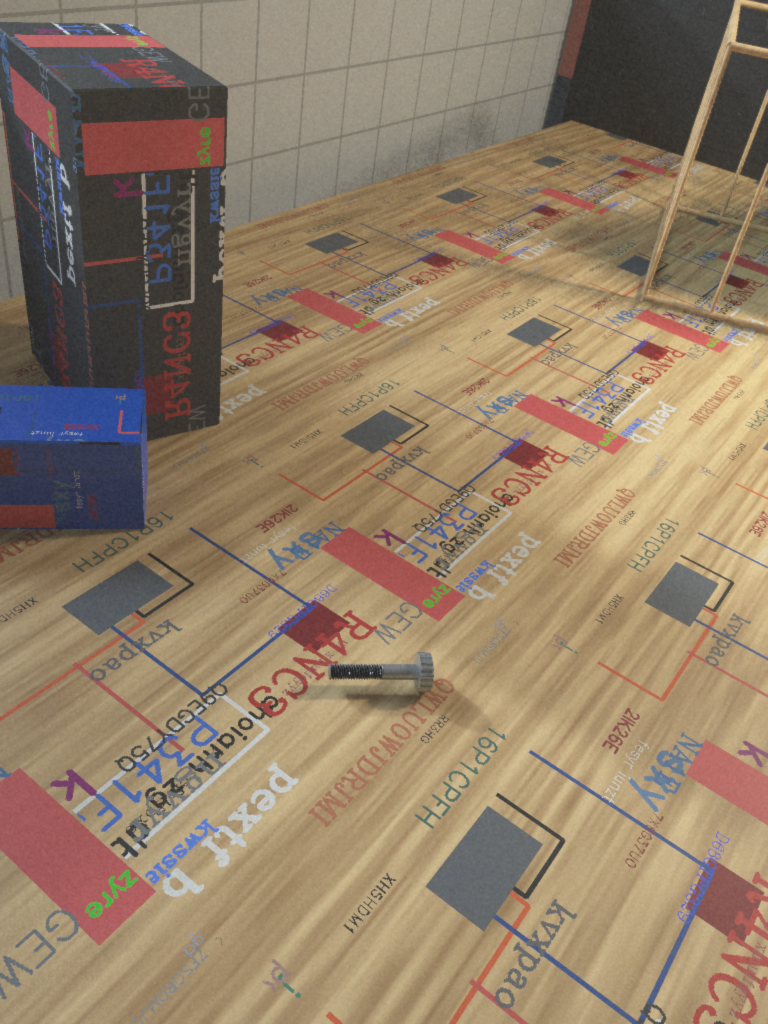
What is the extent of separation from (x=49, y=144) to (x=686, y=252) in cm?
54.0

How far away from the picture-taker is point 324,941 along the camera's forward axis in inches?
9.98

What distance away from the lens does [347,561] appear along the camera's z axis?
0.380 metres

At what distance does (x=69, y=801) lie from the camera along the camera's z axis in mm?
276

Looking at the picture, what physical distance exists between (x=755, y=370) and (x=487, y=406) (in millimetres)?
204

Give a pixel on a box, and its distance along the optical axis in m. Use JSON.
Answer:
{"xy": [119, 213], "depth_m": 0.352}

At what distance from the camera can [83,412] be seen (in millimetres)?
361

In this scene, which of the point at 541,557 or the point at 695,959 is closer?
the point at 695,959

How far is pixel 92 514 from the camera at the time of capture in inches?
14.49

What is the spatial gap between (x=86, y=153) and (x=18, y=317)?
0.196 meters

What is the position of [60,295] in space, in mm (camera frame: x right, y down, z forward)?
(-145, -97, 397)

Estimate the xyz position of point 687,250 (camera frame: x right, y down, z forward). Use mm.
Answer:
(251, -216, 733)

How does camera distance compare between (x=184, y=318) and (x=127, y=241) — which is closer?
(x=127, y=241)

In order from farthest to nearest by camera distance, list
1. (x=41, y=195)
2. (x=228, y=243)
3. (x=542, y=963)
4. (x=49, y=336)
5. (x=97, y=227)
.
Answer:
1. (x=228, y=243)
2. (x=49, y=336)
3. (x=41, y=195)
4. (x=97, y=227)
5. (x=542, y=963)

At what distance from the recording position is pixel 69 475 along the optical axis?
354 millimetres

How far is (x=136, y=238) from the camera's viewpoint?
363mm

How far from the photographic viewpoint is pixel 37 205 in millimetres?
390

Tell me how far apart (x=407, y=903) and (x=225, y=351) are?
0.330m
